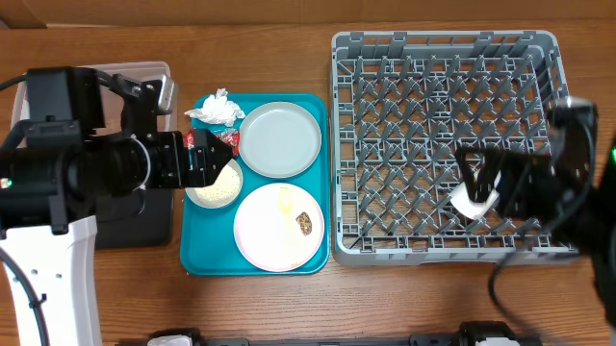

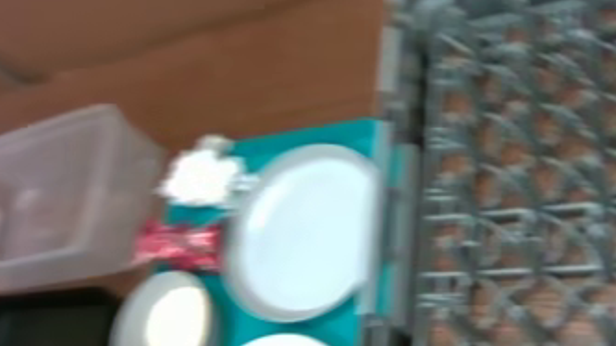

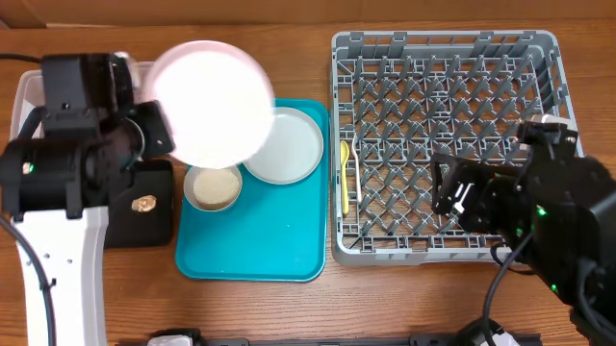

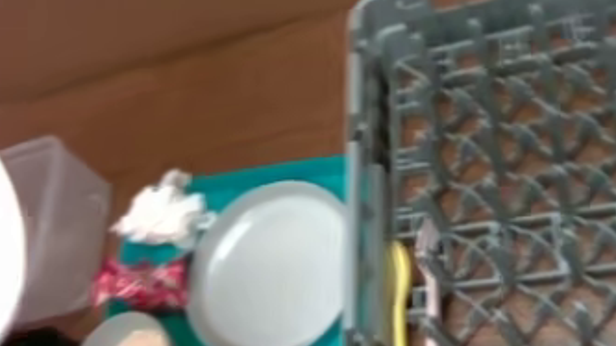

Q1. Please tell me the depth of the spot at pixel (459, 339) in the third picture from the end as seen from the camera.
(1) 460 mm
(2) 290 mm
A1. (1) 460 mm

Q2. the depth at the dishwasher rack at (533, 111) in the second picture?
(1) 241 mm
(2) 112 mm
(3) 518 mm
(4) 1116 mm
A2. (3) 518 mm

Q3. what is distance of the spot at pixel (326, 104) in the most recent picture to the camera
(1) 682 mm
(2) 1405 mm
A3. (1) 682 mm

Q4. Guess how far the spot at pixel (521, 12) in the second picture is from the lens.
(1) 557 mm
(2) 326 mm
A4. (1) 557 mm

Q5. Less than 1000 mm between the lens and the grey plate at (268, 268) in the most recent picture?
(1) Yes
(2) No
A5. (1) Yes

